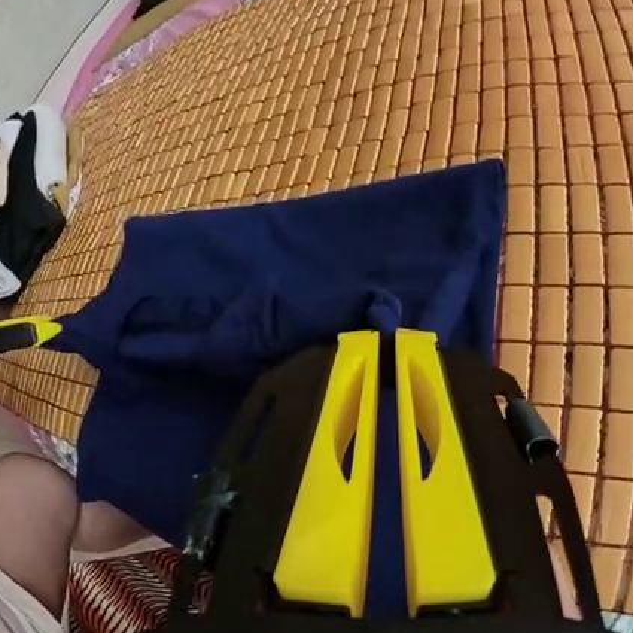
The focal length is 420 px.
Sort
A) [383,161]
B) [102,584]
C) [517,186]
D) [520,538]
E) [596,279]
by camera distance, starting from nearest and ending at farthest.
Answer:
[520,538], [596,279], [517,186], [383,161], [102,584]

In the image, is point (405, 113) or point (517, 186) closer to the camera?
point (517, 186)

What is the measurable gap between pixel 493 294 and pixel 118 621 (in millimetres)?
533

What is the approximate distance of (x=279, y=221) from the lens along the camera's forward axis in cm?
37.4

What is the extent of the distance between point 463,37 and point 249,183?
0.286m

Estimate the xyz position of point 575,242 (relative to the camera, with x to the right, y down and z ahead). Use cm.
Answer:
(17.4, -5.3, 24.6)

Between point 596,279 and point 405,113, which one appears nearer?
point 596,279

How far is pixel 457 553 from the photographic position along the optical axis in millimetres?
58

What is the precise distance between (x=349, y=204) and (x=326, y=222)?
0.080 ft

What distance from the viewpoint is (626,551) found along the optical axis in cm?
17.2

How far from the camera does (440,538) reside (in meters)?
0.061

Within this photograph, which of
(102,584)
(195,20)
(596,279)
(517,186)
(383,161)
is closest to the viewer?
(596,279)

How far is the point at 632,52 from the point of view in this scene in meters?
0.263

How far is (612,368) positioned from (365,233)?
0.211 meters

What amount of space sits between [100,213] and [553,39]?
69.5 cm

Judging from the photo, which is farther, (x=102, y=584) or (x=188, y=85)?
(x=188, y=85)

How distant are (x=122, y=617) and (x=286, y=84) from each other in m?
0.686

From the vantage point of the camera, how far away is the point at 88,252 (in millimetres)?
630

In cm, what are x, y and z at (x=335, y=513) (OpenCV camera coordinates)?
(0.3, 3.4, 6.8)

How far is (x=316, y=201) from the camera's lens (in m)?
0.363

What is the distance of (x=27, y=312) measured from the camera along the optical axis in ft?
2.371

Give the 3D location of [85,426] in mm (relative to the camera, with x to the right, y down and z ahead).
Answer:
(-283, 128, 461)

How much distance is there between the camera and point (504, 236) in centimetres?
27.7
